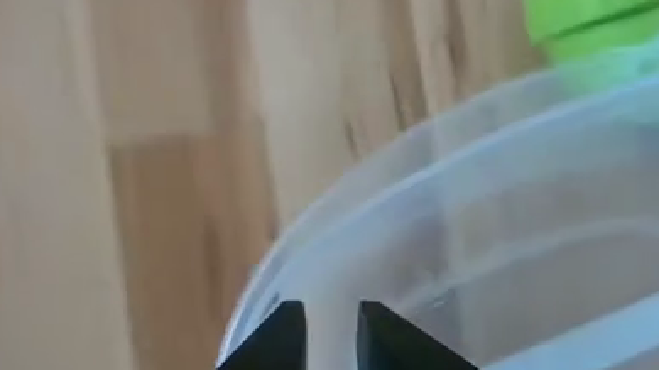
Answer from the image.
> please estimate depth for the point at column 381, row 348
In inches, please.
Roughly 3in from the viewpoint.
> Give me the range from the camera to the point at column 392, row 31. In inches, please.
I'd estimate 6in.
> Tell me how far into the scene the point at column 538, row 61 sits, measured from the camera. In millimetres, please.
Looks like 147mm.
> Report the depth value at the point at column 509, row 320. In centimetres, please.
Maybe 14cm.
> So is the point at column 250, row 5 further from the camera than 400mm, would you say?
no
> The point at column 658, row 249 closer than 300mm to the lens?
yes
